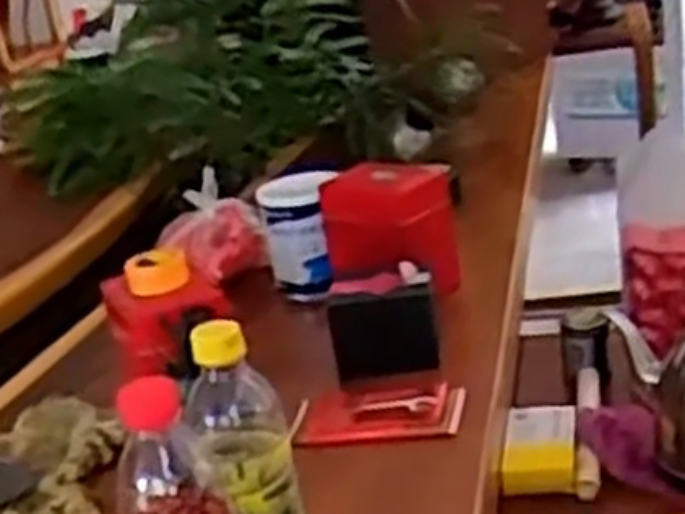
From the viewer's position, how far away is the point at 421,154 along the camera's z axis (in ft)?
6.288

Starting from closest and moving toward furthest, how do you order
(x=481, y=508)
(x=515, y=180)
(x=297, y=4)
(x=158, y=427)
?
(x=158, y=427) → (x=481, y=508) → (x=515, y=180) → (x=297, y=4)

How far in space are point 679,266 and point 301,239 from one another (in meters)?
0.448

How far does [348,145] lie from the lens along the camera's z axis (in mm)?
2097

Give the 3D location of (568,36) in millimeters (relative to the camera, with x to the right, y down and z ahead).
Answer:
(510, -496, 2842)

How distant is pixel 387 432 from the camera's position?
106.7 centimetres

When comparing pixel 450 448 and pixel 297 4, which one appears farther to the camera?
pixel 297 4

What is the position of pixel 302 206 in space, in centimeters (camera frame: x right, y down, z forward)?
(-4.3, -5.5, 139.7)

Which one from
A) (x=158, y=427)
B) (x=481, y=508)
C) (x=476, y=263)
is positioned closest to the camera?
(x=158, y=427)

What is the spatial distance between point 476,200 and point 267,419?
31.60 inches

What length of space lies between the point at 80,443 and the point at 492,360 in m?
0.379

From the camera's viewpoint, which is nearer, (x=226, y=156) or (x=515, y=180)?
(x=515, y=180)

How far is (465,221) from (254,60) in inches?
19.64

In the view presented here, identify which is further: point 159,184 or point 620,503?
point 159,184

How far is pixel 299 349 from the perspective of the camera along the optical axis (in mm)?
1375

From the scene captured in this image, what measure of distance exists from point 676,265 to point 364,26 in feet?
3.164

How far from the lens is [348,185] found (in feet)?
4.485

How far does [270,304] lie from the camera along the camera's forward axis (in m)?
1.465

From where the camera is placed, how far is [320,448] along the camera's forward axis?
3.502 ft

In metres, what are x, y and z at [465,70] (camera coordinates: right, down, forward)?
(0.195, -0.295, 2.008)

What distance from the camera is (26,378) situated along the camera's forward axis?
129.4 centimetres

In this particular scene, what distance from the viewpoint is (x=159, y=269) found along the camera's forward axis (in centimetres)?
110.4

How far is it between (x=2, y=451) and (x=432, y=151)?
3.198 feet
